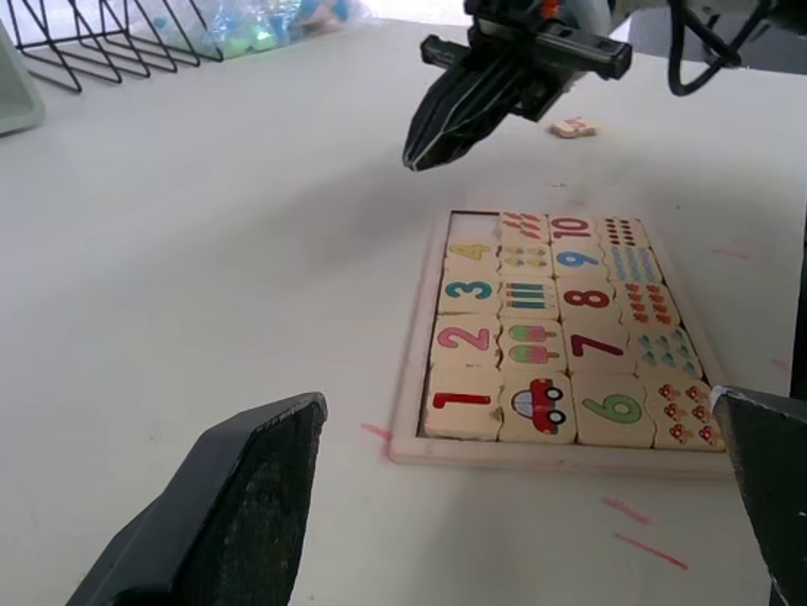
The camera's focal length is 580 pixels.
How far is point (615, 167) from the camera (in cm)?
42.2
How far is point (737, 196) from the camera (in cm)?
39.0
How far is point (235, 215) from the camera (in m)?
0.328
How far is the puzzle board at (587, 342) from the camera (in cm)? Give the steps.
Physical size: about 12.9 cm
Endpoints: (410, 334), (709, 349)
Size in pixels = sqrt((709 - 410)^2 + (349 - 334)^2) = 299 px
Distance from the camera = focal length * physical size / size in pixels = 580 * 12.9 / 299 = 25.0 cm
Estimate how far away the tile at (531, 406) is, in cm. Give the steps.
Physical size: about 2.6 cm
Endpoints: (502, 406), (573, 408)
Size in pixels = sqrt((573 - 502)^2 + (408 - 406)^2) = 71 px
Distance from the camera = focal length * physical size / size in pixels = 580 * 2.6 / 71 = 21.2 cm
